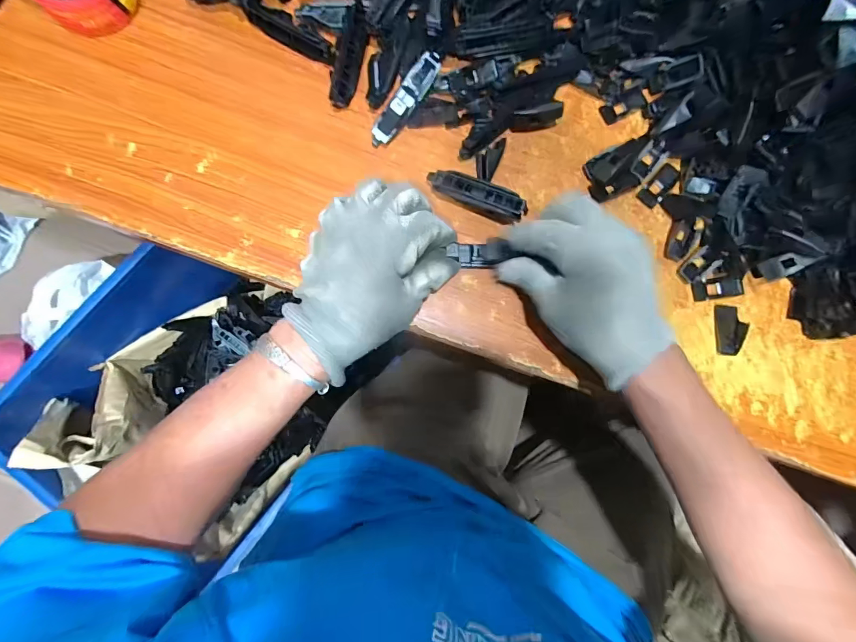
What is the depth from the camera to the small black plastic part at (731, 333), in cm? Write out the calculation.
Edges: (731, 305), (731, 356)
Physical span parallel to the image plane ≈ 4.2 cm
Span in the image = 356 − 305 = 51 px
Focal length ≈ 400 px
Depth = focal length × physical span ÷ span in the image = 400 × 4.2 ÷ 51 = 32.9 cm
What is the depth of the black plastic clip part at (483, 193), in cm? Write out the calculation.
Edges: (428, 174), (526, 214)
Physical span parallel to the image plane ≈ 8.5 cm
Span in the image = √((526 − 428)² + (214 − 174)²) = 106 px
Depth = focal length × physical span ÷ span in the image = 400 × 8.5 ÷ 106 = 32.1 cm
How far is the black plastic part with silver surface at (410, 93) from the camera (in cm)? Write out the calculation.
Edges: (439, 54), (373, 144)
Physical span parallel to the image plane ≈ 8.9 cm
Span in the image = √((439 − 373)² + (144 − 54)²) = 112 px
Depth = focal length × physical span ÷ span in the image = 400 × 8.9 ÷ 112 = 31.8 cm
